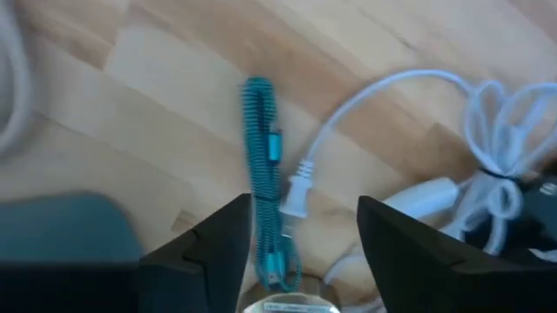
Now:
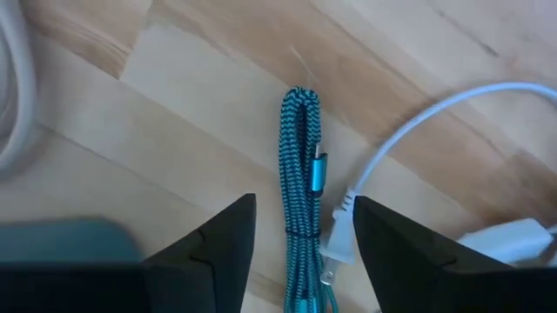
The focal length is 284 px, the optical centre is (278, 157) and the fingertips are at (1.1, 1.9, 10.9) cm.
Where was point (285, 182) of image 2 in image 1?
[250, 158]
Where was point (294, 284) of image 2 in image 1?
[262, 241]
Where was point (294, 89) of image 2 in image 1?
[252, 77]
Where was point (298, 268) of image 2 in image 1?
[265, 226]
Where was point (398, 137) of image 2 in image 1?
[339, 114]
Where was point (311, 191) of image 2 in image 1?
[269, 161]
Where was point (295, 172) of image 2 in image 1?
[258, 148]
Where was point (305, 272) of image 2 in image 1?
[270, 230]
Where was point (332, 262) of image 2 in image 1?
[289, 217]
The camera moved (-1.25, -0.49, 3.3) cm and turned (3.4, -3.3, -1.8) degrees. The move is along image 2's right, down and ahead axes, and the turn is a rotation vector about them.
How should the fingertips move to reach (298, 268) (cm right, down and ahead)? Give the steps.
Same point in image 1: (265, 226)
Lens distortion: small
Without the rotation = (265, 226) rotated by (-3.4, 3.3, 1.8) degrees = (279, 244)
Shift in y = 244 - 268 = -24 px
Pixels from centre = 244 - 157 = 87 px
Depth = (focal length × move down - pixels from centre × move ahead) / shift = (284 × (-0.49) - 87 × 3.3) / (-24) = (-139.16 - 287.1) / (-24) = -426.26 / (-24) = 17.8 cm
Right of the camera = (x - centre x) × depth / focal length = (298 - 278) × 17.8 / 284 = 1.3 cm
Down from the camera = (y - centre y) × depth / focal length = (268 - 157) × 17.8 / 284 = 7.0 cm
From the fingertips = (right, down, depth) - fingertips = (1.3, 7.0, 17.8) - (1.1, 1.9, 10.9) = (0.2, 5.1, 6.9) cm
Between the fingers? no
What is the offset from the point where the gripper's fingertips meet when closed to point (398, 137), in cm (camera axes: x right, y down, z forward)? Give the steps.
Same point in image 1: (339, 114)
Lens distortion: small
Without the rotation = (339, 114) rotated by (-3.4, 3.3, 1.8) degrees = (357, 133)
Shift in x = 357 - 398 = -41 px
Pixels from centre = 357 - 278 = 79 px
Depth = (focal length × move right - pixels from centre × move ahead) / shift = (284 × (-1.25) - 79 × 3.3) / (-41) = (-355 - 260.7) / (-41) = -615.7 / (-41) = 15.0 cm
Right of the camera = (x - centre x) × depth / focal length = (398 - 278) × 15.0 / 284 = 6.3 cm
Down from the camera = (y - centre y) × depth / focal length = (137 - 157) × 15.0 / 284 = -1.1 cm
From the fingertips = (right, down, depth) - fingertips = (6.3, -1.1, 15.0) - (1.1, 1.9, 10.9) = (5.2, -3.0, 4.1) cm
Between the fingers? no
